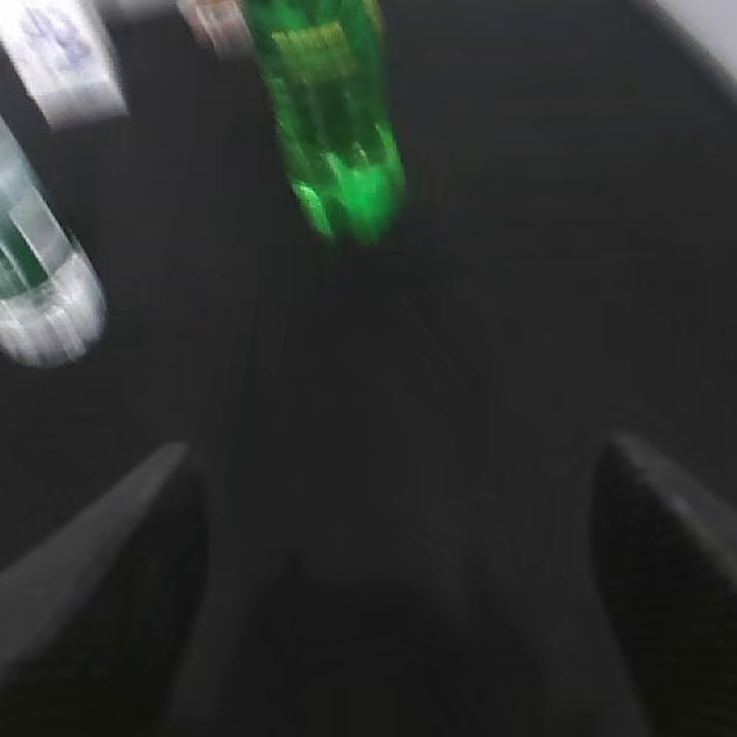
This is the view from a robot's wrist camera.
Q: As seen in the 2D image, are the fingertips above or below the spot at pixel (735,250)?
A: The fingertips appear below the spot at pixel (735,250) in the 2D image.
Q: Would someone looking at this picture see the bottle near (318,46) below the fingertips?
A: No.
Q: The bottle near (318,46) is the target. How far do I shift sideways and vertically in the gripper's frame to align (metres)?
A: Move the gripper 0.029m to the left and 0.054m up.
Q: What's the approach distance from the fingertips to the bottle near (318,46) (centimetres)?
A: Roughly 23.6cm ahead of the tips.
